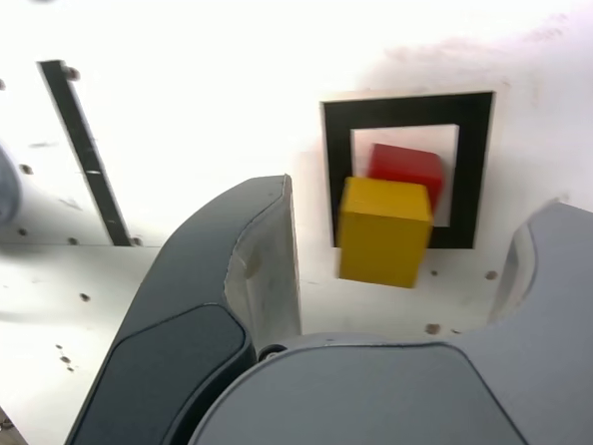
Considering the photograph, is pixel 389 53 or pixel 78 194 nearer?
pixel 389 53

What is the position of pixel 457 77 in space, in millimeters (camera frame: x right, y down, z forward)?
(90, -81, 216)

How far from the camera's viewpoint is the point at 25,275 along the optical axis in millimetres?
373

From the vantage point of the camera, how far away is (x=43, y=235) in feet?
1.116

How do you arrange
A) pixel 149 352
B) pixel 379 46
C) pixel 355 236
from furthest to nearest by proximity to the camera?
pixel 379 46, pixel 355 236, pixel 149 352

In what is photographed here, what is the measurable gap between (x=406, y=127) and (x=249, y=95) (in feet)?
0.325

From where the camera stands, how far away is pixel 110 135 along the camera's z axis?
0.275m

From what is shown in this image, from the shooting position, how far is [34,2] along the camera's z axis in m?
0.236

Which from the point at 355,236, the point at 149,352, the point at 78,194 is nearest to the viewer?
the point at 149,352

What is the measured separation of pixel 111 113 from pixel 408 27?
200 millimetres

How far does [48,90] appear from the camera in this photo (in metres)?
0.266

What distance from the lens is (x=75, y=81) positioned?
25.8 centimetres

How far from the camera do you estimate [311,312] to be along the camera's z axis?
0.326 metres

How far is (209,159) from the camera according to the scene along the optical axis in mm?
271

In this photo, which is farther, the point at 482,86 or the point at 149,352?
the point at 482,86

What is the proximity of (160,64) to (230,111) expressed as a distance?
5.2cm

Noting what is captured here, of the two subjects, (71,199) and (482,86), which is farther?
(71,199)

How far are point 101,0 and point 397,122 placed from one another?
0.636 ft

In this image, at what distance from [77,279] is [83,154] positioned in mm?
137

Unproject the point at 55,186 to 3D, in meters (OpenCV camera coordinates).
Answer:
(-0.195, -0.030, 0.309)

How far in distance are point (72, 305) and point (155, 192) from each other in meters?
0.181

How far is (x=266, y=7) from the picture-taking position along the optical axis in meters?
0.215

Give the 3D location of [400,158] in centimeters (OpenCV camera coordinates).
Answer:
(6.1, -3.7, 22.7)
